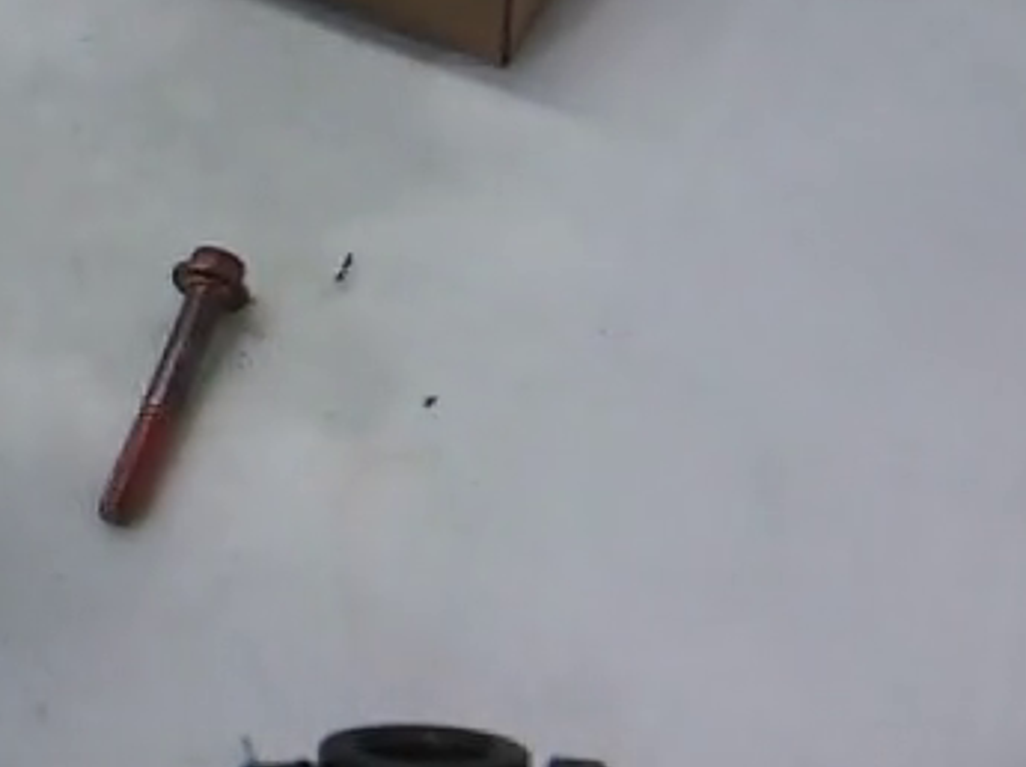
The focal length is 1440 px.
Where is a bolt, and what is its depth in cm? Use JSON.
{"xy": [209, 280], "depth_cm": 36.7}
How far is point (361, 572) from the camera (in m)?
0.339
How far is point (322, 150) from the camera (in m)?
0.399
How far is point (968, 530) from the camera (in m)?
0.346
